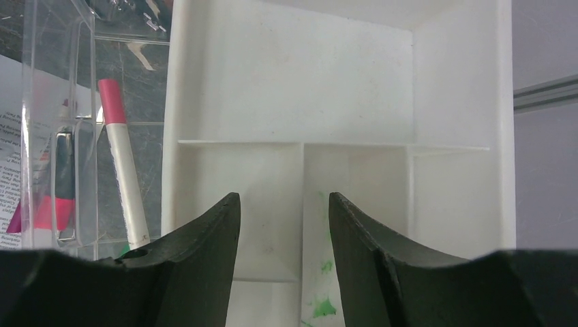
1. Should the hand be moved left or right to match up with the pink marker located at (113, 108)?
Left.
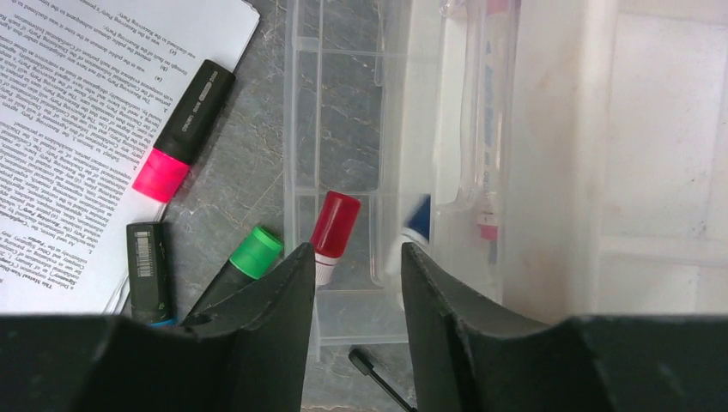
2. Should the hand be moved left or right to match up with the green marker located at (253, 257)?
Left.
